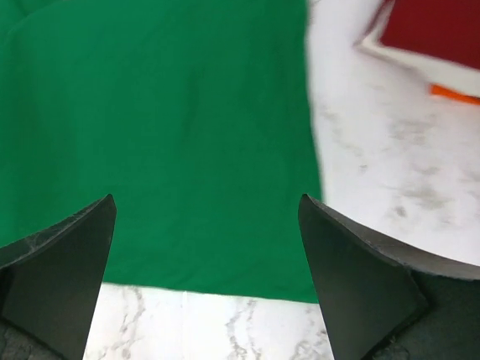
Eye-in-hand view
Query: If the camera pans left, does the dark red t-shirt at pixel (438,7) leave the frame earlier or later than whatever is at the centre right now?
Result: earlier
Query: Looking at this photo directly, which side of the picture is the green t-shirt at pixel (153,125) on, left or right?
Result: left
